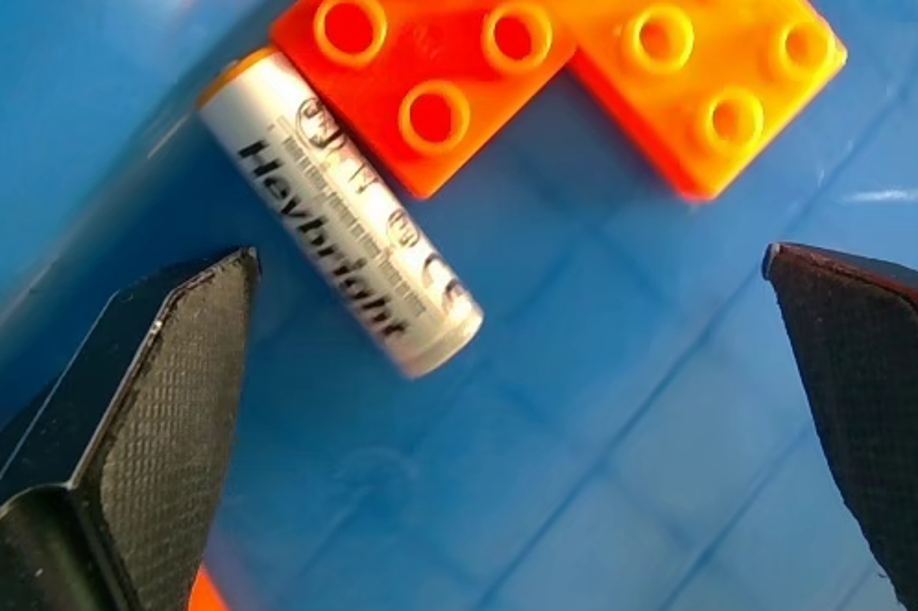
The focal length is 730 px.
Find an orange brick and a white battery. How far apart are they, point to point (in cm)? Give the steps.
Orange brick: pixel (702, 48), depth ≈ 10.1 cm
White battery: pixel (350, 224), depth ≈ 9.3 cm
Gap across the image ≈ 5.4 cm
Depth gap = 10.1 - 9.3 = 0.8 cm
Distance = √(gap across the image² + depth gap²) = √(5.4² + 0.8²) = 5.5 cm
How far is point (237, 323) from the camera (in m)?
0.094
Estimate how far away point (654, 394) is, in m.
0.117
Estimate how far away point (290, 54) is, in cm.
9.5
